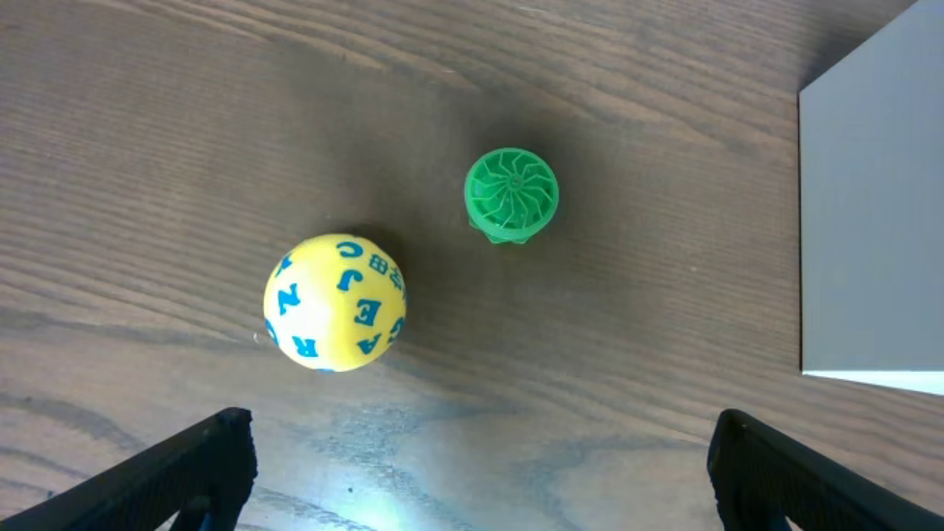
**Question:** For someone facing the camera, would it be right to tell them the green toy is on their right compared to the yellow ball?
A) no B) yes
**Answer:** A

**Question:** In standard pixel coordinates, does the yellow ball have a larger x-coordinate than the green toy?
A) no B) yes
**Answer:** A

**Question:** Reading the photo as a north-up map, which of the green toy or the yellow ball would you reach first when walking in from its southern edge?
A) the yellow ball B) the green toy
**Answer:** A

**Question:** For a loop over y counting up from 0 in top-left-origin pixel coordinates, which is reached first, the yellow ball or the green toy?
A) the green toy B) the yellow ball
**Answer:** A

